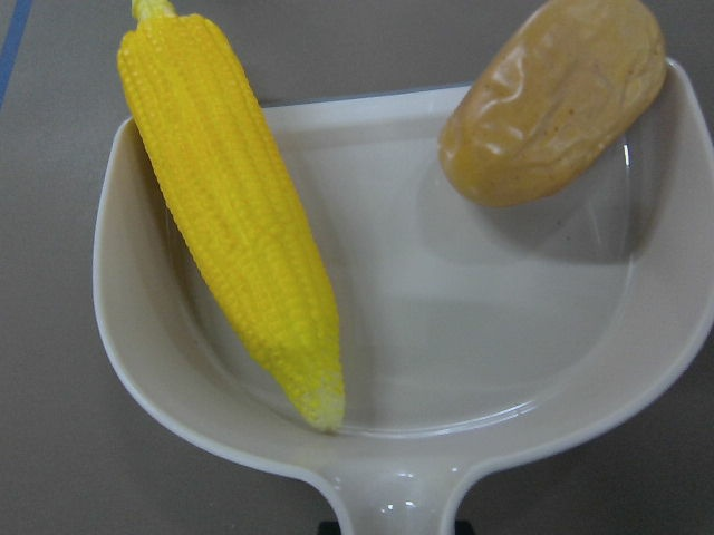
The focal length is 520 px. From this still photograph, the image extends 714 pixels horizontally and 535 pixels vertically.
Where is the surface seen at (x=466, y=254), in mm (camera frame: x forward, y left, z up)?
(222, -47, 7)

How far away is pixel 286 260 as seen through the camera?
0.186 meters

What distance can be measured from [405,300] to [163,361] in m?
0.099

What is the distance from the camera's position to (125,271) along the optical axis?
199 mm

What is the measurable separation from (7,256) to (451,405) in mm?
224

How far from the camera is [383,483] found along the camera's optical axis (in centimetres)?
15.2

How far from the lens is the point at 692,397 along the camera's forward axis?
198mm

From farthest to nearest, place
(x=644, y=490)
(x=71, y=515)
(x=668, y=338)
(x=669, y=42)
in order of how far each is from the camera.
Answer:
(x=669, y=42) > (x=71, y=515) > (x=644, y=490) > (x=668, y=338)

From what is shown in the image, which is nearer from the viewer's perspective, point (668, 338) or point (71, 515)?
point (668, 338)

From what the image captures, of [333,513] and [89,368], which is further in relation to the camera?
[89,368]

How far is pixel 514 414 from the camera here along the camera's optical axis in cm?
20.2

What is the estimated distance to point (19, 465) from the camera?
8.88 inches

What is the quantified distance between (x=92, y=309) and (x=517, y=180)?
19.6 centimetres

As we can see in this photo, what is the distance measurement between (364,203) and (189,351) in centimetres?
9.8

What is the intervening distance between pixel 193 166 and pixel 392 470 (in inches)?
5.12

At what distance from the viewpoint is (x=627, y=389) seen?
0.166 m

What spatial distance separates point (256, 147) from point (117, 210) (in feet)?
0.199

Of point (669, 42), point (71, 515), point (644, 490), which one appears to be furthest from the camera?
point (669, 42)

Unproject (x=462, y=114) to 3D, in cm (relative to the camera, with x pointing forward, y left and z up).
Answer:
(19.0, -3.8, 5.7)

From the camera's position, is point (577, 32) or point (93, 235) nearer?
point (577, 32)

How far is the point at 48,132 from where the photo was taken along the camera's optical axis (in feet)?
0.894

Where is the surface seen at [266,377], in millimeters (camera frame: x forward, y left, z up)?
(211, 37, -43)

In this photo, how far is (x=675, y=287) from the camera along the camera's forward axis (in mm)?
180
